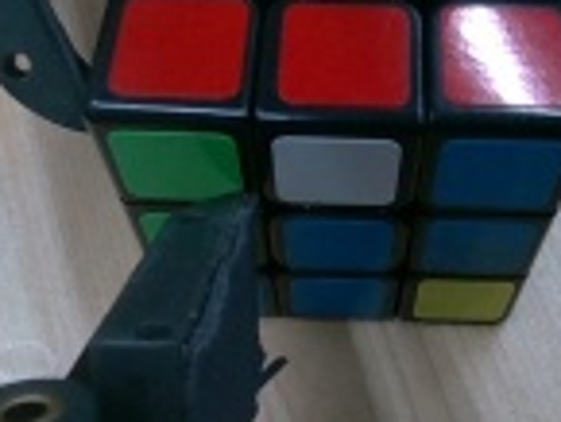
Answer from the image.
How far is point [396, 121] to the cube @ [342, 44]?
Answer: 1.0 cm
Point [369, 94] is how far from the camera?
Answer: 7.7 cm
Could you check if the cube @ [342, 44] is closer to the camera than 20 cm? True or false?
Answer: True
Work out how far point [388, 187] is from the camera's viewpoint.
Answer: 8.5 cm
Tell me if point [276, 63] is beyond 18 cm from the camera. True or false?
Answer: False
